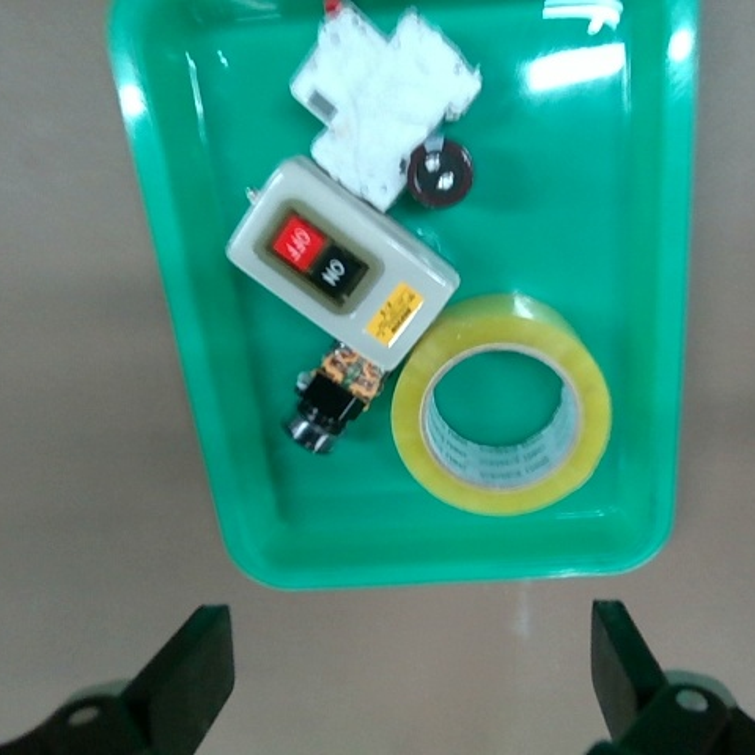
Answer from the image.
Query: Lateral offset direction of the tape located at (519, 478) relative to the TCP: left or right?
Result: right
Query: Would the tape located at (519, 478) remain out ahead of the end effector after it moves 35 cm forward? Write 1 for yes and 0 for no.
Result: 0
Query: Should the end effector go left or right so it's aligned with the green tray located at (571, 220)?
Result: right
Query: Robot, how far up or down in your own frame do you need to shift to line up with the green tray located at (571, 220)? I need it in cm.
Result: 13.4 cm up
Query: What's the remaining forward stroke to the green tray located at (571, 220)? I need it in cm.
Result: 16.9 cm
